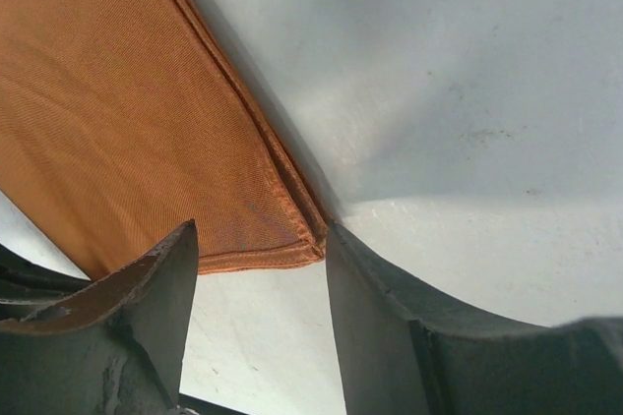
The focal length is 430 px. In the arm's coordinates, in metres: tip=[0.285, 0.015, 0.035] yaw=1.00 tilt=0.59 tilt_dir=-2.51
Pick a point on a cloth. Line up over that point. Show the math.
Cloth: at (45, 42)
Going straight down, the gripper lands at: (291, 193)
Offset right in the image ≈ -0.133 m
Offset up in the image ≈ 0.033 m
Image right, in the arm's axes = (cos(yaw), sin(yaw)) = (cos(1.00), sin(1.00)) = (0.540, 0.841)
Image up, in the arm's axes = (-sin(yaw), cos(yaw)) = (-0.841, 0.540)
Move = offset right × image right + offset up × image up = -0.133 × (0.540, 0.841) + 0.033 × (-0.841, 0.540) = (-0.100, -0.094) m
New position = tip + move = (0.285, 0.015) + (-0.100, -0.094) = (0.185, -0.079) m
Length of the move = √((-0.100)² + (-0.094)²) = 0.137 m
Lined up before the move (within 0.02 m)? 0.137 ≥ 0.02, so no
